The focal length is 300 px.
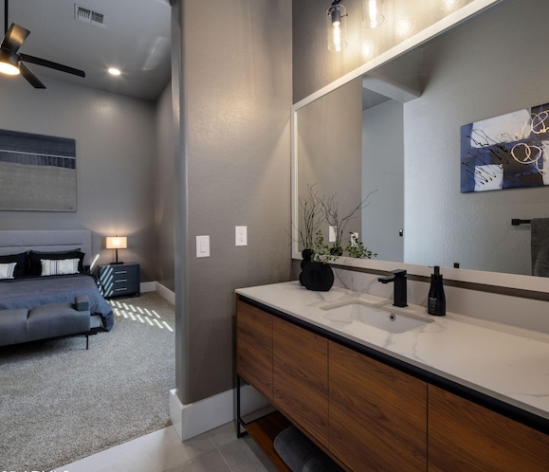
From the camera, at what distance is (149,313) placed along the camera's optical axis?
4371 mm

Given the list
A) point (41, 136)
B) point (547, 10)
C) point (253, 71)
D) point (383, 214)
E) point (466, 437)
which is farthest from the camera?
point (41, 136)

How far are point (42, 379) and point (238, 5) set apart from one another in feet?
10.4

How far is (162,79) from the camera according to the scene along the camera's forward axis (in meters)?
4.86

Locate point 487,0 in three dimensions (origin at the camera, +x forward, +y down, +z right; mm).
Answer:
(1096, -874, 794)

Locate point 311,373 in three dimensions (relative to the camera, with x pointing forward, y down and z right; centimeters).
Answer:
(119, 55, 15)

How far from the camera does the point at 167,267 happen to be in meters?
5.08

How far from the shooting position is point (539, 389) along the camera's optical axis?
2.13 ft

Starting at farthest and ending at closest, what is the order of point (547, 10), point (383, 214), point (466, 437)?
point (383, 214) → point (547, 10) → point (466, 437)

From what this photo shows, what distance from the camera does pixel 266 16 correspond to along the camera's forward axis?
204cm

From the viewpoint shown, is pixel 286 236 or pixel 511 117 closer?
pixel 511 117

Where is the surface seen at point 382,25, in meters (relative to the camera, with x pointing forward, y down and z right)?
(1.52, -1.07, 0.55)

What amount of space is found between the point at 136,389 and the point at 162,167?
12.8ft

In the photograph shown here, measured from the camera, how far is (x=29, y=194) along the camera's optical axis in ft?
15.4

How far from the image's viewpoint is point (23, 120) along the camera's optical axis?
4.66m

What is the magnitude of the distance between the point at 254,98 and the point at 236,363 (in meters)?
1.70

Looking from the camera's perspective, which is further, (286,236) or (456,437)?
(286,236)

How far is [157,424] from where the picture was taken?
1915mm

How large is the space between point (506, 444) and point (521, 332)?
0.51 metres

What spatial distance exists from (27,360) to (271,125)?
309 cm

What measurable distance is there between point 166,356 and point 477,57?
10.4 ft

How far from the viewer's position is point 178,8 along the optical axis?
1.75 metres

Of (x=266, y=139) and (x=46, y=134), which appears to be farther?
(x=46, y=134)
